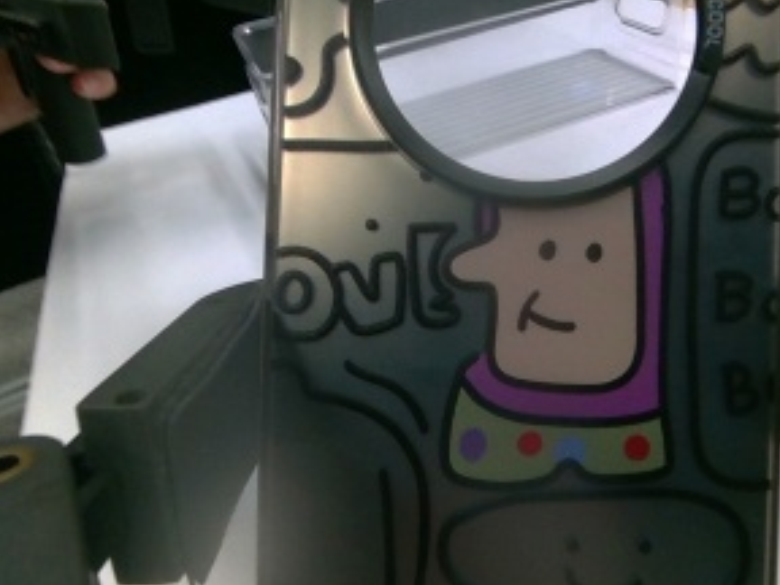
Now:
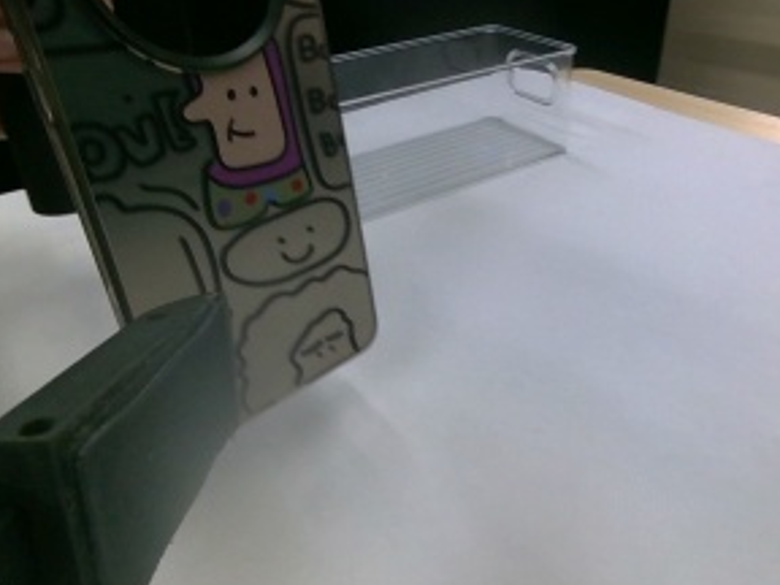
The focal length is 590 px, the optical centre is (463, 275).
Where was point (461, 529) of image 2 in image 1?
hidden
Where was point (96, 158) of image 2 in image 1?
moved
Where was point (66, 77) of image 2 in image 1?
moved
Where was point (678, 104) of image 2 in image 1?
out of view
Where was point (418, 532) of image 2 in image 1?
hidden
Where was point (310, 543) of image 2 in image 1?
hidden
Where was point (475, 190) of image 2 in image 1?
[571, 130]
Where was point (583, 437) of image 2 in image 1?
hidden
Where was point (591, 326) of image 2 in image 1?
hidden
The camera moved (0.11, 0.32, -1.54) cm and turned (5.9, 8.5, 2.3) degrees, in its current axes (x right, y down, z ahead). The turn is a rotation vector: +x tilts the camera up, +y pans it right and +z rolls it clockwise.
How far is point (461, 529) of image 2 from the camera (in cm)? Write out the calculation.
Match in image 1: hidden, so can't triangulate
Depth by eye ≈ 18.3 cm
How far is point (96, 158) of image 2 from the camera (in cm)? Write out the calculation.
Match in image 1: it moved, so can't triangulate
Depth by eye ≈ 14.1 cm
